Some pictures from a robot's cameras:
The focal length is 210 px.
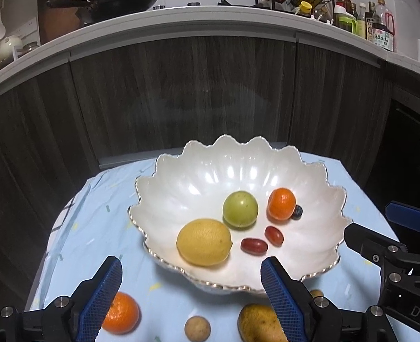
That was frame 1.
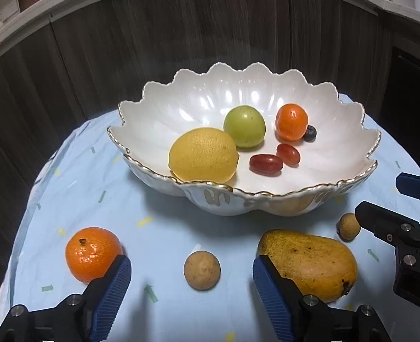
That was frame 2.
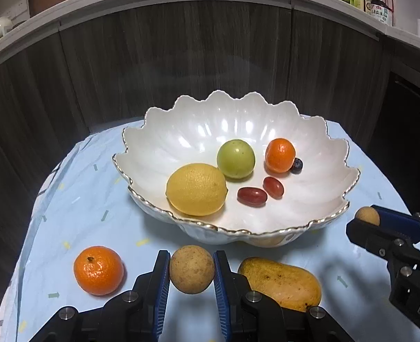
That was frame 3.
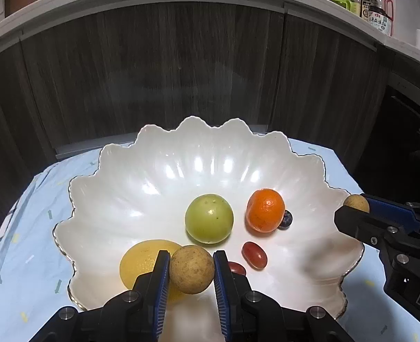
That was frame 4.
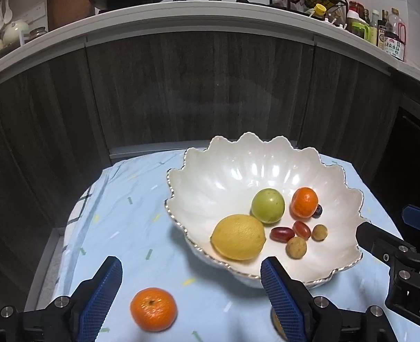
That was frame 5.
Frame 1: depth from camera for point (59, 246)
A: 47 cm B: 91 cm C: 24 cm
C: 24 cm
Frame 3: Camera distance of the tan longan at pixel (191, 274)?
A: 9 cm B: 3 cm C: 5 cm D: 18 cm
A: 9 cm
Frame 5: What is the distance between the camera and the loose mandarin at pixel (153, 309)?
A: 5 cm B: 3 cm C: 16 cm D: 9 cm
C: 16 cm
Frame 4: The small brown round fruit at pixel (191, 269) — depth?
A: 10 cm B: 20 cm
A: 10 cm
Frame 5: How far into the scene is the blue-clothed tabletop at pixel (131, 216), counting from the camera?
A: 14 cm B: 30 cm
B: 30 cm
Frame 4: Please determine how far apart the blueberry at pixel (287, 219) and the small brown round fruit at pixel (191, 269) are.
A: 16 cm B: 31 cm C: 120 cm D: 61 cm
A: 16 cm
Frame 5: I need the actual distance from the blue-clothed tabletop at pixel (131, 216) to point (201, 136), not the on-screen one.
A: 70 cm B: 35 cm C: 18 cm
B: 35 cm
